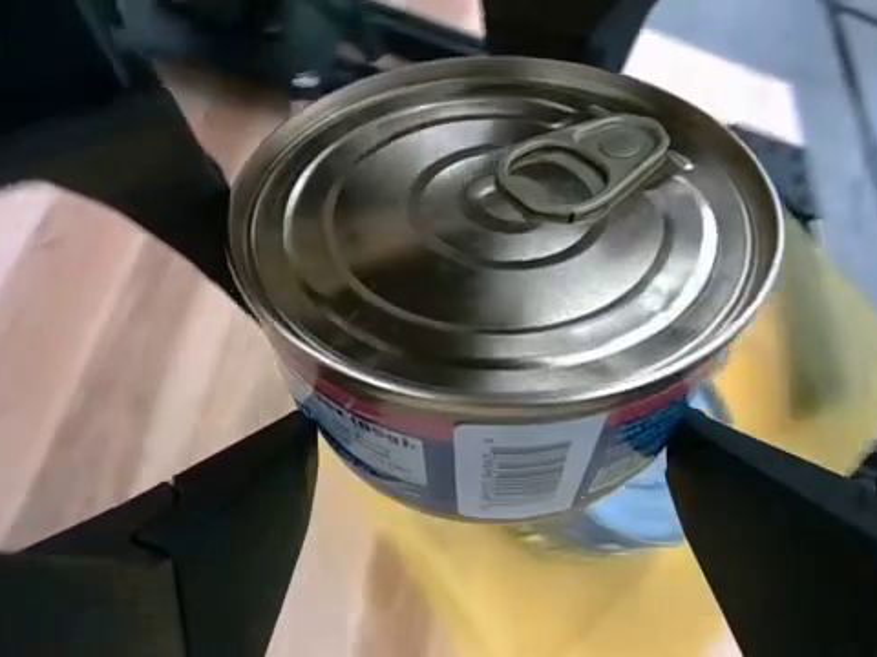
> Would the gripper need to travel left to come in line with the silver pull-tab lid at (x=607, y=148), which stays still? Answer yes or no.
No.
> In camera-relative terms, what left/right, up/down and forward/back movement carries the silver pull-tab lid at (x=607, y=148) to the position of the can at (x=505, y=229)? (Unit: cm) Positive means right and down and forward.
-1.6, 1.3, -0.6
